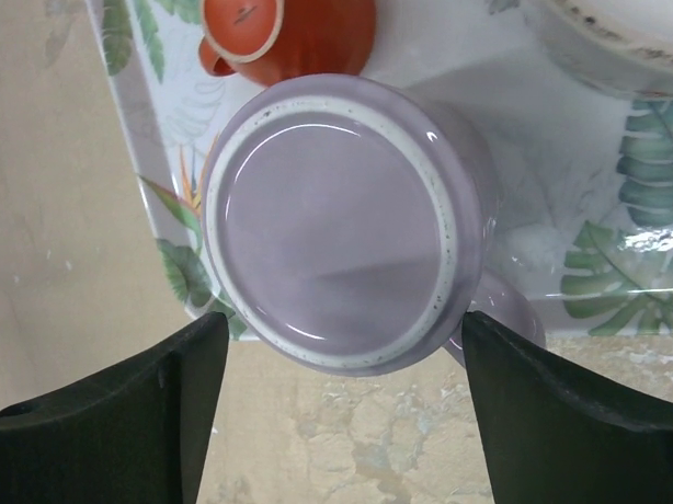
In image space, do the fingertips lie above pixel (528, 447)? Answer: Yep
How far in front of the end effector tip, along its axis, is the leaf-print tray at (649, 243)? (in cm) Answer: 4.7 cm
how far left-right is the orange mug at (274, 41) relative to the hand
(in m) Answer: Left: 0.026 m
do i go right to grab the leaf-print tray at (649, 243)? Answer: Yep
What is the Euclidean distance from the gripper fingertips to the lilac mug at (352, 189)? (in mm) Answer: 40 mm
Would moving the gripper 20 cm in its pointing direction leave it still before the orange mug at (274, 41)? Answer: Nope
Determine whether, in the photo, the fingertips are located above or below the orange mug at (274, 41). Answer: Below
